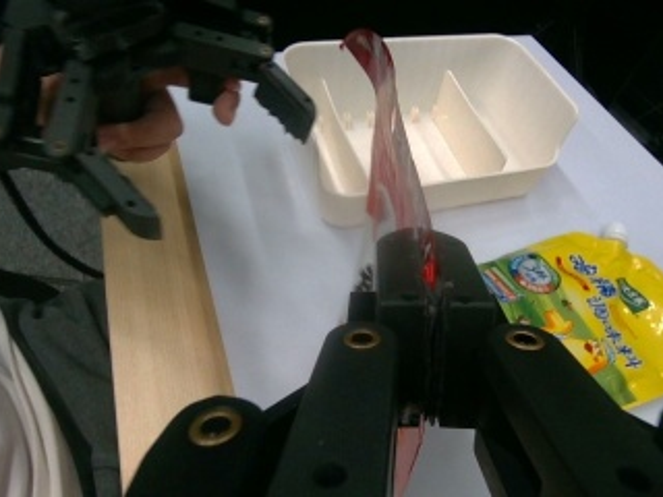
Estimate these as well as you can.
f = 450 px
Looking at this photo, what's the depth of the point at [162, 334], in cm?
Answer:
Maybe 34.1 cm.
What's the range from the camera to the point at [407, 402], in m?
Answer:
Maybe 0.081 m.
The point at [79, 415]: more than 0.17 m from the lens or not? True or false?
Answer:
True.
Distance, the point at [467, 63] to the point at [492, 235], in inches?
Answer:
About 7.0 in apart.
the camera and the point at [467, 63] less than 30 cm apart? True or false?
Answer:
False.
